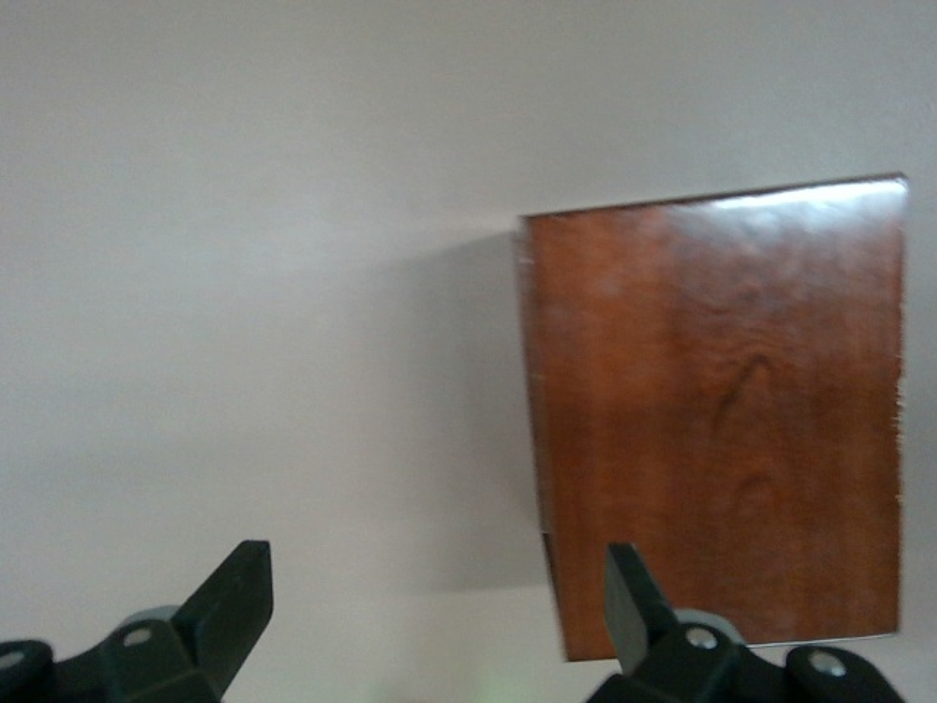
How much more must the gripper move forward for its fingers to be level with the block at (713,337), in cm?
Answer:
23.7
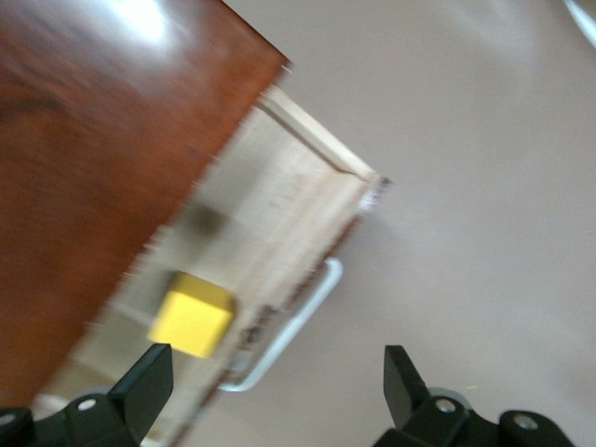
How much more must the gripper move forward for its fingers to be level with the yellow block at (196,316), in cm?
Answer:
13.6
